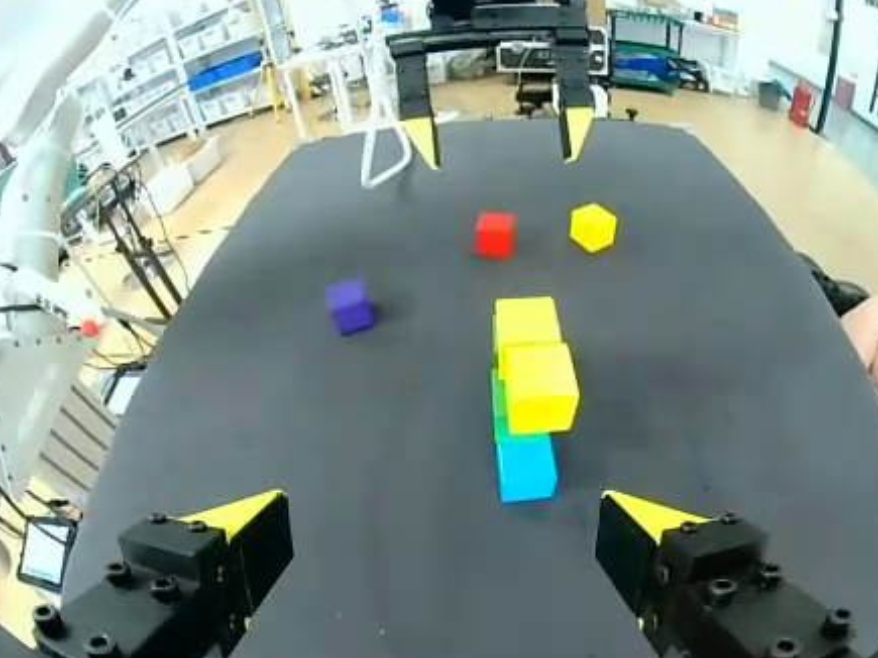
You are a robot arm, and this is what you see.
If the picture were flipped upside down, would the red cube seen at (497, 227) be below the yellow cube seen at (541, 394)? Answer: Yes
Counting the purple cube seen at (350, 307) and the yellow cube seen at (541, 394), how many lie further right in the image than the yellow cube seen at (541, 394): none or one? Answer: None
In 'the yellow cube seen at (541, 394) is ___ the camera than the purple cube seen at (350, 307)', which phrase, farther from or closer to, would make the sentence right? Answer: Closer to
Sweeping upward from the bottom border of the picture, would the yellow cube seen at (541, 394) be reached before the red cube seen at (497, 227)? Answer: Yes
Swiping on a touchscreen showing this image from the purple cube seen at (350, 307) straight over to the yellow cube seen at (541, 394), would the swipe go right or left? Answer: Right
